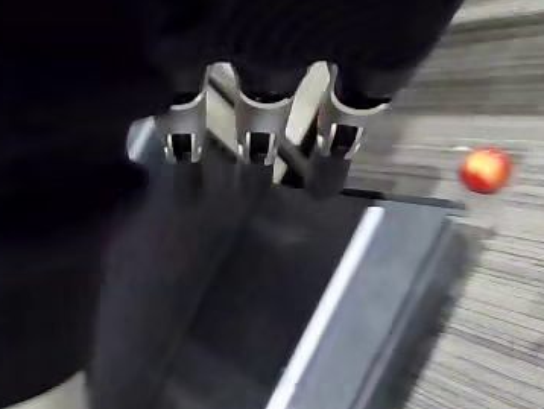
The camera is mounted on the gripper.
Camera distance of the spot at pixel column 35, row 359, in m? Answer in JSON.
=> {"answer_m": 0.088}
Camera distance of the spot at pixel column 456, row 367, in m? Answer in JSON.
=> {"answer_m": 0.614}
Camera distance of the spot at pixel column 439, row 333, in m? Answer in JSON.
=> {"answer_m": 0.646}
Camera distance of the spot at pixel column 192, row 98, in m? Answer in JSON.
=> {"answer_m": 0.132}
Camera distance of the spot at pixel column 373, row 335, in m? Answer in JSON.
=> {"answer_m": 0.575}
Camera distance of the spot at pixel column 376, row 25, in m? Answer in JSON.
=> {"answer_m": 0.080}
